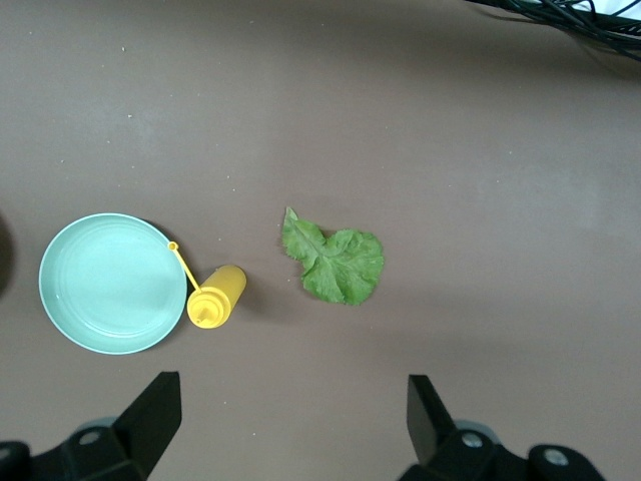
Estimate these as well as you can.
In the picture, if the yellow squeeze bottle near 212,301 slid a little to the left, would the sideways gap between the yellow squeeze bottle near 212,301 and the green lettuce leaf widen?
Yes
Which side edge, left or right, could the mint-green plate near 112,280 reach only after the longer sideways trip?
Right
If this photo were flipped left-to-right, on which side would the yellow squeeze bottle near 212,301 appear, right or left?
Right
Moving sideways at a steady speed, the mint-green plate near 112,280 would exit the picture quickest by heading which way, right or left?
Left
